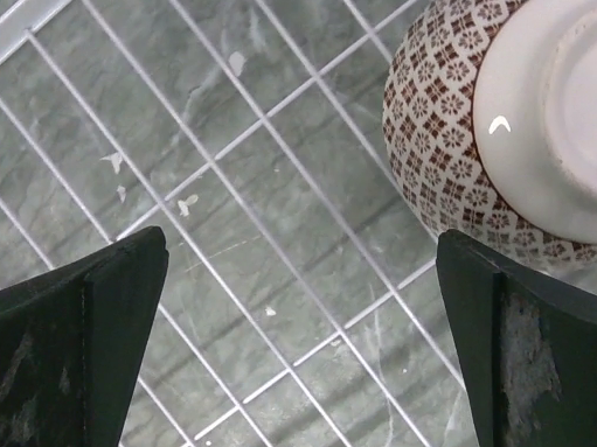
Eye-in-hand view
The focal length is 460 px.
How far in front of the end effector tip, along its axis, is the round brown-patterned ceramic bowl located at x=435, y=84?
23 mm
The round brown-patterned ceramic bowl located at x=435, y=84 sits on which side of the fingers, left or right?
right
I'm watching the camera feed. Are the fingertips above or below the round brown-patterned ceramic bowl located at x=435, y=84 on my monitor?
below
